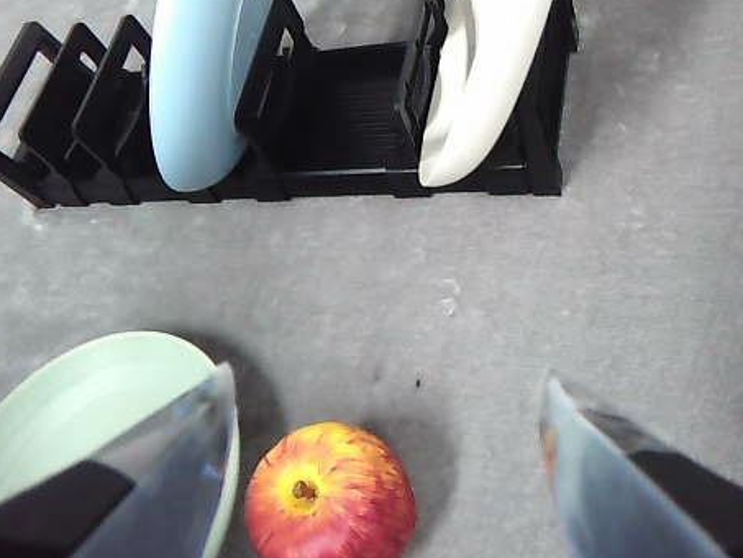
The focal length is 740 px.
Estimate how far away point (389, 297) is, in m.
0.420
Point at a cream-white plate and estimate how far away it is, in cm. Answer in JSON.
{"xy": [509, 7], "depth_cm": 28.5}
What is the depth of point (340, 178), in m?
0.452
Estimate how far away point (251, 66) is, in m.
0.439
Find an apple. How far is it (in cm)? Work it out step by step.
Pixel: (330, 504)
Edge pixels: (255, 545), (405, 471)
Apparent span = √((405 - 255)² + (545 - 471)²) = 167 px
Real span ≈ 7.1 cm
Depth = focal length · real span / apparent span = 740 · 7.1 / 167 = 31.5 cm
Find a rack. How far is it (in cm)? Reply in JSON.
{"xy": [327, 128], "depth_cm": 49.3}
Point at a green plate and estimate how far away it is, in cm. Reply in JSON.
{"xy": [58, 424], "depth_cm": 45.5}
